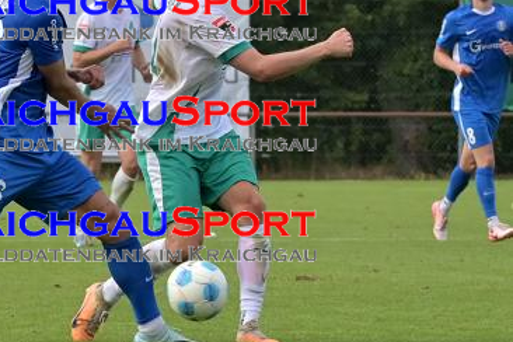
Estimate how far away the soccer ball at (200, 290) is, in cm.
1607.8
